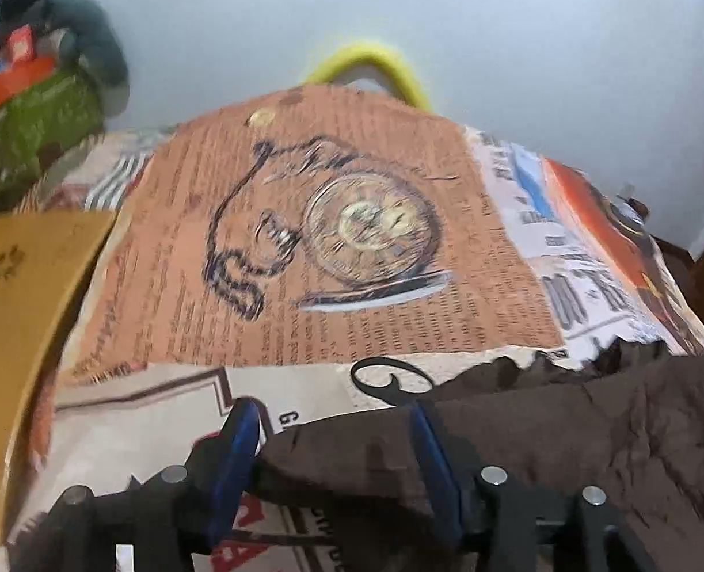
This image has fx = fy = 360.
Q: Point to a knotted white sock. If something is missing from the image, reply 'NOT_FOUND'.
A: NOT_FOUND
